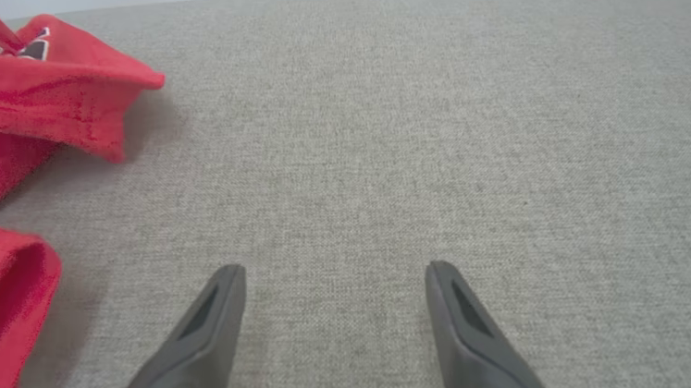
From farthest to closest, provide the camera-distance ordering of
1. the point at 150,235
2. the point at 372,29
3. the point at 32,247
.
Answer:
the point at 372,29 > the point at 150,235 > the point at 32,247

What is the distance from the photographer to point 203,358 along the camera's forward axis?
0.257 ft

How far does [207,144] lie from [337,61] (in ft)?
0.280

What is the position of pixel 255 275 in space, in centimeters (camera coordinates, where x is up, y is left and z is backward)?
(-2.5, 2.7, -13.6)

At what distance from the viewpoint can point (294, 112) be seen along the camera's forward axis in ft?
0.657

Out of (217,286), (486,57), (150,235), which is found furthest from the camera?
(486,57)

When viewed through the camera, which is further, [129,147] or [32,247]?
[129,147]

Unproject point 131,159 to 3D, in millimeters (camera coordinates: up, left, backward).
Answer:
(13, 83, -182)

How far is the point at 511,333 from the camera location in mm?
118

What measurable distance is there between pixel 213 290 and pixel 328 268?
0.151ft

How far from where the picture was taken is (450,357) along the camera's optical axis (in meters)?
0.086

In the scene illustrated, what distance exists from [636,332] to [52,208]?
7.57 inches

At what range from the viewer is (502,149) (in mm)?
175

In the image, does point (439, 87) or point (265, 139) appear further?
point (439, 87)

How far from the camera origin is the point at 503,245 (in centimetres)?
14.0

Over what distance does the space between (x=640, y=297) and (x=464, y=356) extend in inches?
2.99

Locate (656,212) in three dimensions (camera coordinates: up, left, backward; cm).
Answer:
(-0.6, -10.3, -14.8)

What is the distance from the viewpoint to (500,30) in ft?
0.859

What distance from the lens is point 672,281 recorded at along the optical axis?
128mm

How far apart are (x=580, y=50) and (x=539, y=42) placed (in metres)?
0.020

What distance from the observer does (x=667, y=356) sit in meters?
0.111

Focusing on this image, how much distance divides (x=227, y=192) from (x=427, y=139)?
7.9cm
